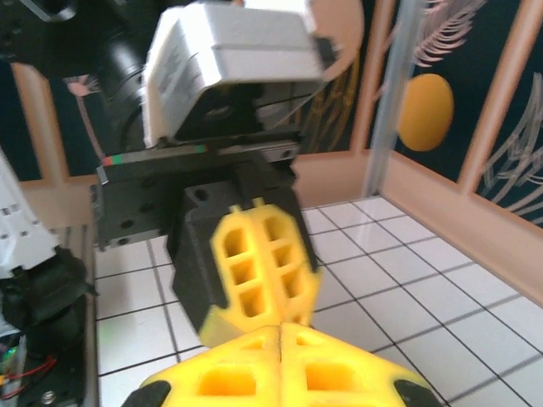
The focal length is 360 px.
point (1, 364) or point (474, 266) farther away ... point (474, 266)
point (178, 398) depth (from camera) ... 5.8 cm
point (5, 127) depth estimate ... 61.2 cm
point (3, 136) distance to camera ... 61.6 cm
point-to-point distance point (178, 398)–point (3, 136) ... 73.1 cm
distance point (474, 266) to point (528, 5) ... 47.2 cm
